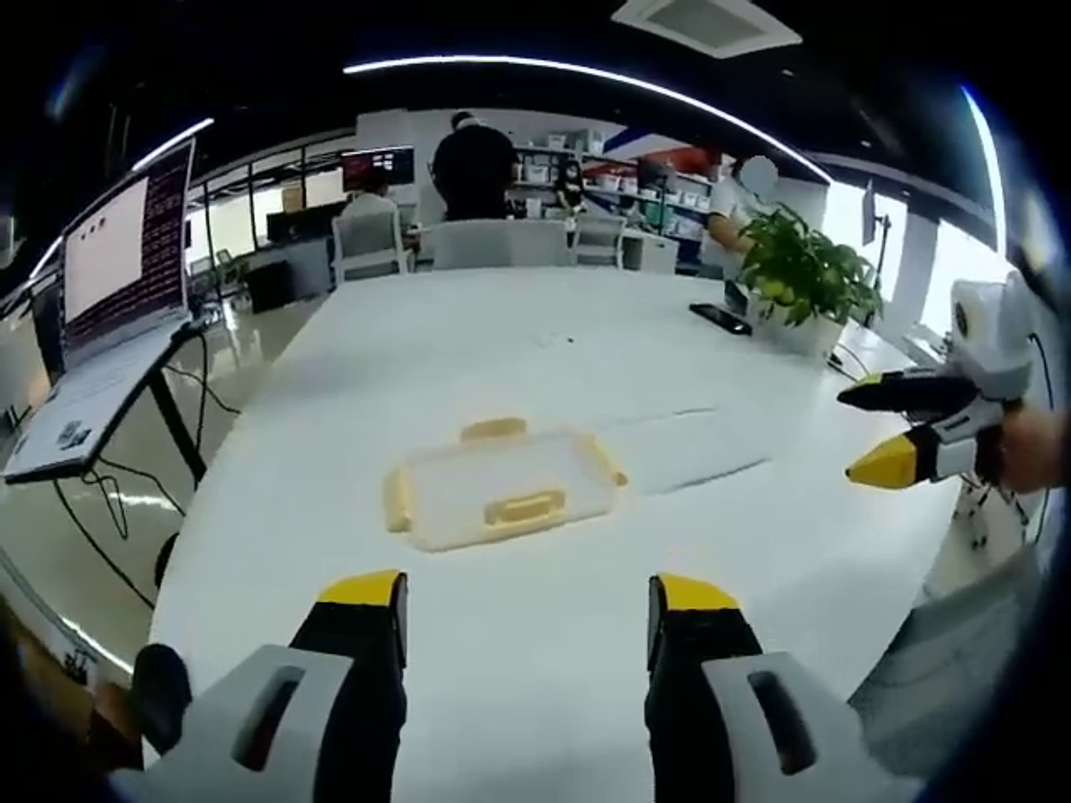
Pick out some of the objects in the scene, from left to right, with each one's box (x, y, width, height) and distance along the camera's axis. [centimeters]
black monitor: [266, 201, 79, 43]; 352.8 cm
white chair: [331, 209, 77, 72]; 196.5 cm
black monitor: [341, 146, 74, 46]; 236.4 cm
clear plastic container lid: [385, 418, 243, 134]; 30.0 cm
white chair: [427, 219, 145, 50]; 101.6 cm
white chair: [574, 214, 52, 55]; 286.3 cm
black monitor: [638, 157, 38, 32]; 342.7 cm
black smartphone: [689, 303, 64, 32]; 72.9 cm
green potted plant: [740, 204, 142, 156]; 54.5 cm

